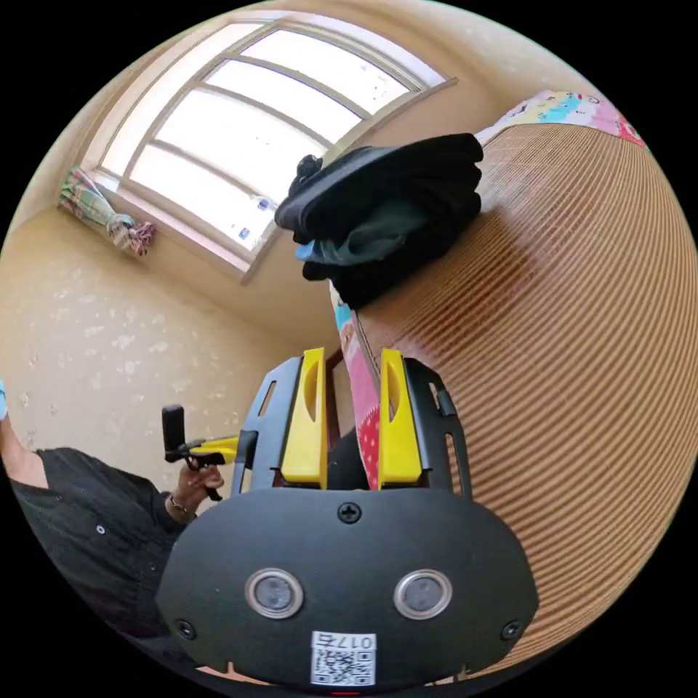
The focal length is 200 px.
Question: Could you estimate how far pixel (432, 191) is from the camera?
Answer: approx. 0.228 meters

